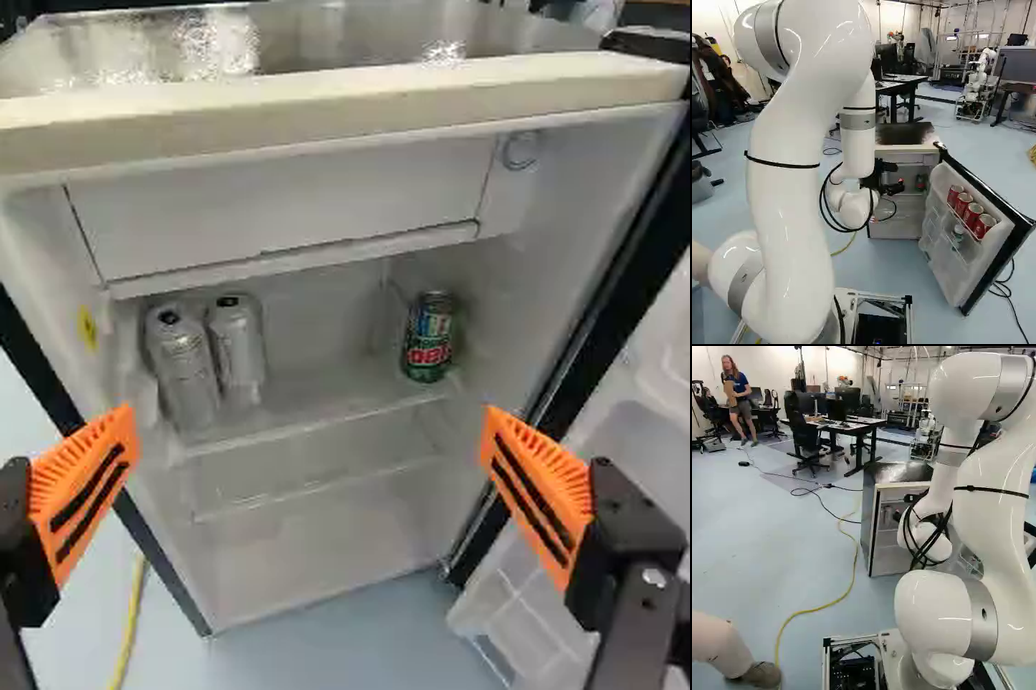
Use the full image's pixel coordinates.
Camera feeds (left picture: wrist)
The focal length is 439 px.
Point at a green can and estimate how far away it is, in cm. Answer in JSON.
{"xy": [432, 335], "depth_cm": 52.4}
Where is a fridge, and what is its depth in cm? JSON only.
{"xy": [290, 139], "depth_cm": 22.5}
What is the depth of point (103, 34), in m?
0.35
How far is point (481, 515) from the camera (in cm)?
62.0
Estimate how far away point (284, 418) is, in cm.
54.7
